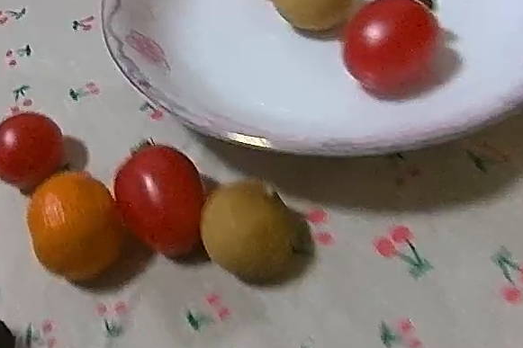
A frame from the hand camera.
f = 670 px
Is the red tomato seen at 155,189 over 5.8 cm across?
no
If we moved the red tomato seen at 155,189 instead of the camera, which way sideways would it need to go to be horizontally centred in the photo?
right
